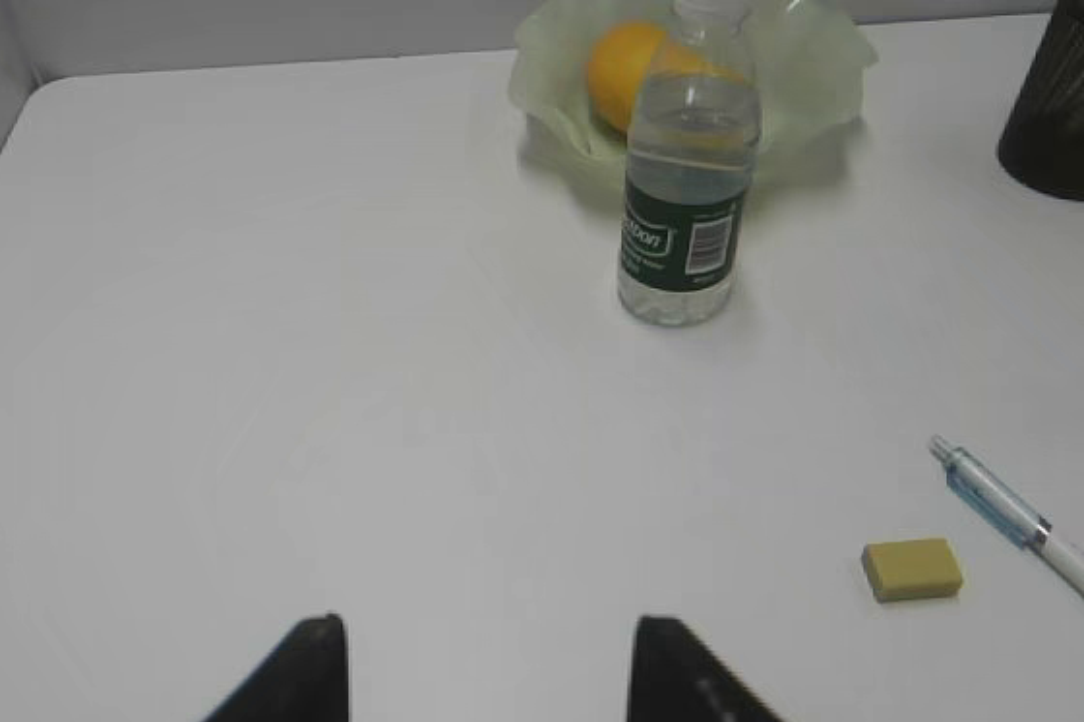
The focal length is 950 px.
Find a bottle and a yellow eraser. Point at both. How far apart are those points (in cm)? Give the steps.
Bottle: pixel (693, 130), depth ≈ 41.5 cm
Yellow eraser: pixel (918, 570), depth ≈ 38.0 cm
Gap across the image ≈ 20.2 cm
Depth gap = 41.5 - 38.0 = 3.5 cm
Straight-line distance = √(gap across the image² + depth gap²) = √(20.2² + 3.5²) = 20.5 cm
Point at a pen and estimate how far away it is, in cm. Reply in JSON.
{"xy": [970, 479], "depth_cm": 41.0}
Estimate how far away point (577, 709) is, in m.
0.361
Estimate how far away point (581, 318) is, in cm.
49.8
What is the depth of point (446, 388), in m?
0.472
